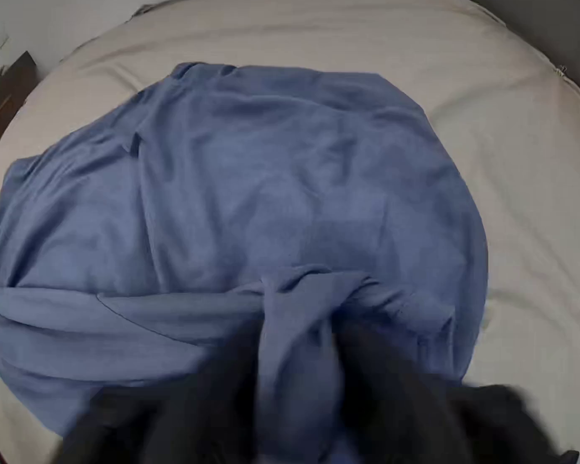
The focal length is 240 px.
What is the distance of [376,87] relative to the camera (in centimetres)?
16.2

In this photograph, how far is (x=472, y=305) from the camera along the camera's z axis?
10.4 cm

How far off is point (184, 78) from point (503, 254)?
298mm

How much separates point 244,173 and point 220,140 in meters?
0.038

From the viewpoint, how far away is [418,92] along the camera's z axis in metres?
0.172

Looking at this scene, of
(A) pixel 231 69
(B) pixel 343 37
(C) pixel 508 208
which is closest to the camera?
(C) pixel 508 208

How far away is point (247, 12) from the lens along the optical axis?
31.1 cm

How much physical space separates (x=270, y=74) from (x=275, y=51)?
0.087 m

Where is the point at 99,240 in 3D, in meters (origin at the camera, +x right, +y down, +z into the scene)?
(-0.152, 0.010, 0.152)

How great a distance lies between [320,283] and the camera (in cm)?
11.0

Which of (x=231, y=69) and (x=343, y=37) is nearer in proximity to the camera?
(x=231, y=69)

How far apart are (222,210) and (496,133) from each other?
0.240 m

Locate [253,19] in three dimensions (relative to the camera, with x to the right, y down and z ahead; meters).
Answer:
(-0.068, -0.351, 0.288)

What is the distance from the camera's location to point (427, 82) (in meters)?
0.178

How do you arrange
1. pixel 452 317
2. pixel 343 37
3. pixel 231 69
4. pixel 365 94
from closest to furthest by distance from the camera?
pixel 452 317 < pixel 365 94 < pixel 231 69 < pixel 343 37

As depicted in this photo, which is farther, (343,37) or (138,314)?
(343,37)

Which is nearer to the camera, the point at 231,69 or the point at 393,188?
the point at 393,188

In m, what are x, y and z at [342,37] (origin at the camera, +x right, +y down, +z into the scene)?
(0.063, -0.243, 0.227)

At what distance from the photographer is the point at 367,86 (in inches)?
6.43

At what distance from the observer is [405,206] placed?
127 mm

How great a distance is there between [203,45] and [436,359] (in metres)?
0.425

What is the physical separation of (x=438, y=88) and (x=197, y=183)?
9.22 inches

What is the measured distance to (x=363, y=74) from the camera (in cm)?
17.4
